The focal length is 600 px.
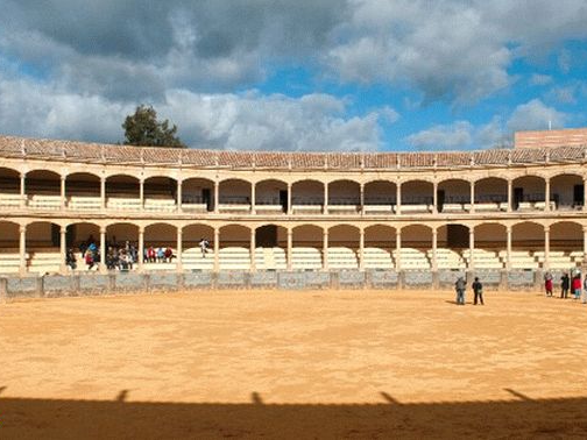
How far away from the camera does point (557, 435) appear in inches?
325

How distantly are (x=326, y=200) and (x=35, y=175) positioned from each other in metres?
18.8

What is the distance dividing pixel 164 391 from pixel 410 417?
183 inches

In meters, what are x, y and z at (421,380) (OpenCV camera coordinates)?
(2.55, 3.19, 11.83)

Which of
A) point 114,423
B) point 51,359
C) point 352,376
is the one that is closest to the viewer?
point 114,423

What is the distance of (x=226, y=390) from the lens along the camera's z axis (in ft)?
37.2

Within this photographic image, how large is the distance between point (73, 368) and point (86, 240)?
2809 cm

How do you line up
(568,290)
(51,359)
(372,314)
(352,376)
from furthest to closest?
(568,290) → (372,314) → (51,359) → (352,376)

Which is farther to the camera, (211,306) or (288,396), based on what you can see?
(211,306)

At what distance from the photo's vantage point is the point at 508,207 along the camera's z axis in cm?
3949

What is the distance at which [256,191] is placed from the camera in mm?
44500

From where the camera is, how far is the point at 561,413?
9318 millimetres

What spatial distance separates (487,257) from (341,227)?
10425 millimetres

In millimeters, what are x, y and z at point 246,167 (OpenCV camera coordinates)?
(-3125, -3551, 40553)

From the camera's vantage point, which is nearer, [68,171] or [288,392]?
[288,392]

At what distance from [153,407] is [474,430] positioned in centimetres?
524

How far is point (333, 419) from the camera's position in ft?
30.7

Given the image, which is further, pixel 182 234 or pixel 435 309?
pixel 182 234

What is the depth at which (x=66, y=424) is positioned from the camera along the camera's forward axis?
9.48 meters

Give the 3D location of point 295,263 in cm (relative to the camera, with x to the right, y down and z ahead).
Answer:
(15, 295, 4071)

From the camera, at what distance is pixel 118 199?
40.7m

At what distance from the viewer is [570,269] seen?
33.0 meters

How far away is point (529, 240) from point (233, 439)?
3626 centimetres
